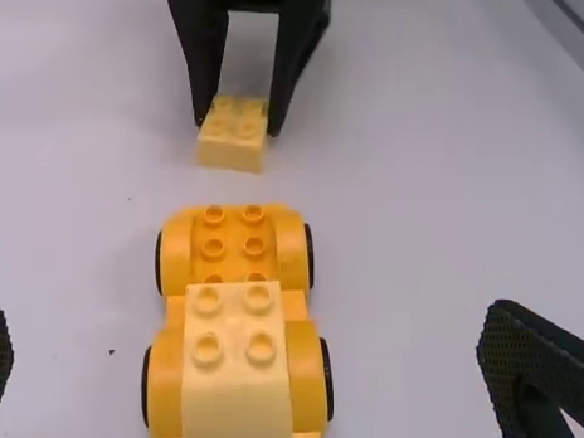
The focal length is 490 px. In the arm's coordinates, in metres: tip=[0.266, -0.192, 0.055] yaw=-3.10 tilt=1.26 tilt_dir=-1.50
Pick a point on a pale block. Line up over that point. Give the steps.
Pale block: at (235, 368)
Where the gripper would land: (267, 434)
Error right in the image ≈ -0.008 m
Error up in the image ≈ 0.016 m
Image right, in the arm's axes = (cos(yaw), sin(yaw)) = (cos(-3.10), sin(-3.10)) = (-0.999, -0.042)
Image up, in the arm's axes = (-sin(yaw), cos(yaw)) = (0.042, -0.999)
Move = error right * image right + error up * image up = -0.008 * (-0.999, -0.042) + 0.016 * (0.042, -0.999) = (0.009, -0.016) m
Target = tip + move = (0.266, -0.192) + (0.009, -0.016) = (0.275, -0.208) m
Length of the move = sqrt(0.009^2 + (-0.016)^2) = 0.018 m
Lined up before the move (within 0.02 m)? 0.018 < 0.02, so yes
